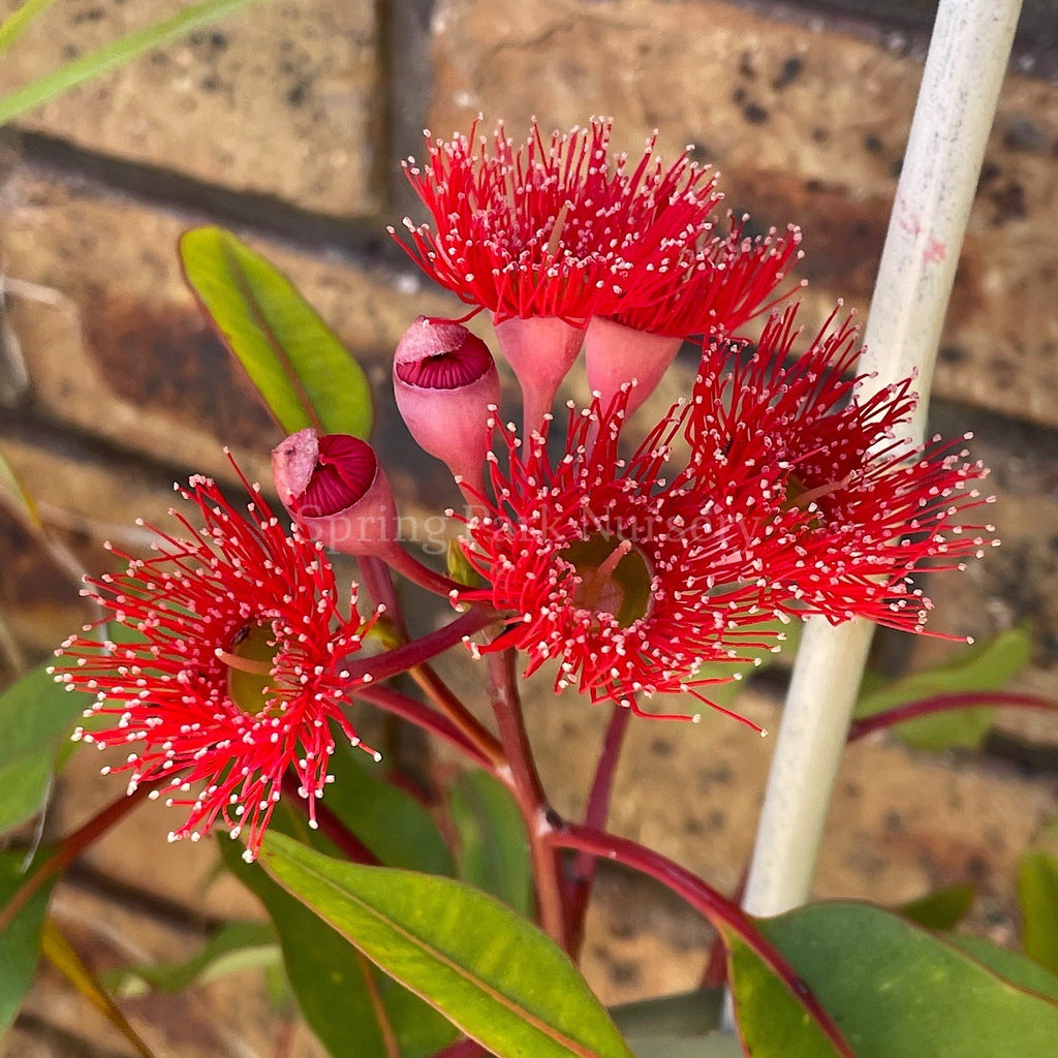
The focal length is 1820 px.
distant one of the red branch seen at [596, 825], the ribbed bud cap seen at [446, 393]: red branch
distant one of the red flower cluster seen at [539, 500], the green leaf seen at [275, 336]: green leaf
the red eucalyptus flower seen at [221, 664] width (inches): 1.7
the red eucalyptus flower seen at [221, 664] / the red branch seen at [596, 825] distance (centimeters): 6.4
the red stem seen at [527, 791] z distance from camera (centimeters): 23.2
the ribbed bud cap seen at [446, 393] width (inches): 0.5
